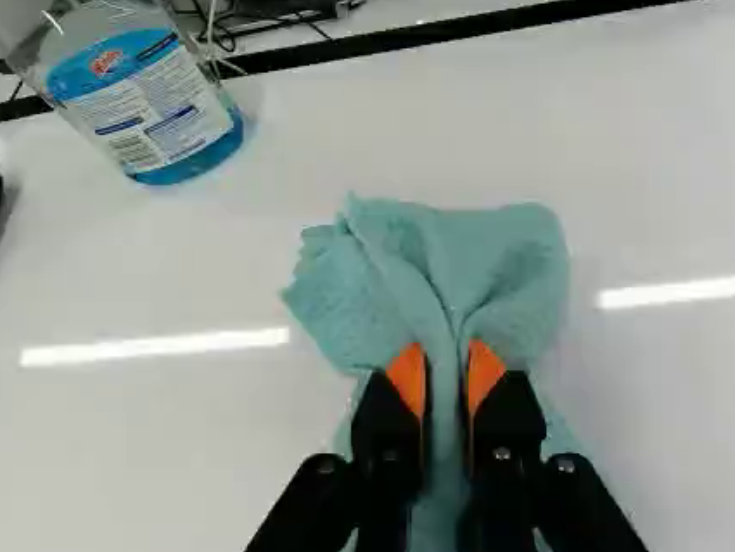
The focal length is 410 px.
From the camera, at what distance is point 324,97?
422 millimetres

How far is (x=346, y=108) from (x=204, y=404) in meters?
0.283

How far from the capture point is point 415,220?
189 millimetres

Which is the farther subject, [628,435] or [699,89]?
[699,89]

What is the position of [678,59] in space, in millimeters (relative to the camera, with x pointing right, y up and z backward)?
(280, 197, -333)

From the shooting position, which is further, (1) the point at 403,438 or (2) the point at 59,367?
(2) the point at 59,367

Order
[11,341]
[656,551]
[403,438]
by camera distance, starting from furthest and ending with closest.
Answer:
1. [11,341]
2. [656,551]
3. [403,438]

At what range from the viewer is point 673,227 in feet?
0.868

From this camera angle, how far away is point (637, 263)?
0.855 feet

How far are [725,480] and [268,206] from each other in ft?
1.221

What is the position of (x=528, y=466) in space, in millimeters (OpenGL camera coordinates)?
(49, -59, -118)

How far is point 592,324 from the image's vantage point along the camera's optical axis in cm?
25.1

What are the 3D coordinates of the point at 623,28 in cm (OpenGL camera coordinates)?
(24.7, 24.1, -36.8)

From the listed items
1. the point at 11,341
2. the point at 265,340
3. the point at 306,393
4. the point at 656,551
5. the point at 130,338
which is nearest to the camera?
the point at 656,551

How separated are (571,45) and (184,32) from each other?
1.096 ft

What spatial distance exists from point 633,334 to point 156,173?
405mm

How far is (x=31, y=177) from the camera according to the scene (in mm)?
468

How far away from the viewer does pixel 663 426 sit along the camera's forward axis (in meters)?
0.212

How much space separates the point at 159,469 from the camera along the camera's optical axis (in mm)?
288

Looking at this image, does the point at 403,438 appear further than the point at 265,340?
No

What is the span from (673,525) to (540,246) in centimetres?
17.0

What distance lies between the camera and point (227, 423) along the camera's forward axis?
0.291 metres

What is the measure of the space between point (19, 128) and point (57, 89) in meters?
0.247
